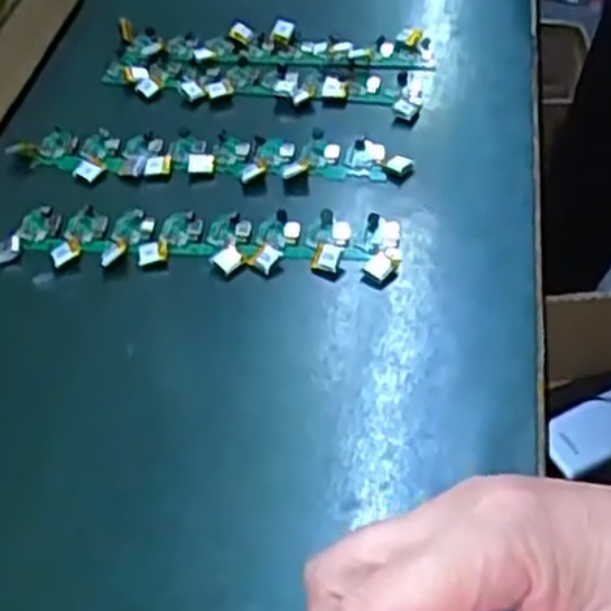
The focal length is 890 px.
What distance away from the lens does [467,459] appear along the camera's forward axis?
1.303 feet

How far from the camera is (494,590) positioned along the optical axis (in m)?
0.217

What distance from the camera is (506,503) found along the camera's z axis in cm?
22.4

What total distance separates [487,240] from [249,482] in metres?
0.195

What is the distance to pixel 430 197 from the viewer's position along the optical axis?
519 mm

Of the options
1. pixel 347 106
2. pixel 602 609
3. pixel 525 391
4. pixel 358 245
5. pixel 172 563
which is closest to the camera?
pixel 602 609

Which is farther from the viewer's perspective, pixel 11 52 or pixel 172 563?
pixel 11 52

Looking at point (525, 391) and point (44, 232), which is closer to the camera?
point (525, 391)

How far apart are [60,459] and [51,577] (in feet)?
0.193

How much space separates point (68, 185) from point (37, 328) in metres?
0.121

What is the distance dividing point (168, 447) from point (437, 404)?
0.128m

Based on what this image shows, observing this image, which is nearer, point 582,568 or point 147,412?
point 582,568

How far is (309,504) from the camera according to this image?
0.387 metres

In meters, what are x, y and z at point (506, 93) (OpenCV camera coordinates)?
(0.131, -0.139, 0.585)

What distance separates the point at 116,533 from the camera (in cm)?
38.9

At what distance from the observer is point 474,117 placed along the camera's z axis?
0.575 m

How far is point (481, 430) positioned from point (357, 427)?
5.7 cm

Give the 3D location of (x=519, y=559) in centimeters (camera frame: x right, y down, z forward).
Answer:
(5.3, 6.3, 21.6)

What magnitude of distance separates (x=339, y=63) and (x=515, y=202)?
0.615 feet

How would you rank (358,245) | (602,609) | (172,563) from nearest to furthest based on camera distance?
(602,609), (172,563), (358,245)

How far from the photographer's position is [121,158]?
568 millimetres

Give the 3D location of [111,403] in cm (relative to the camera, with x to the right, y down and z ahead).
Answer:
(-9.5, 4.8, 43.5)

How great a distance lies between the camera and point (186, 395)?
43.5cm
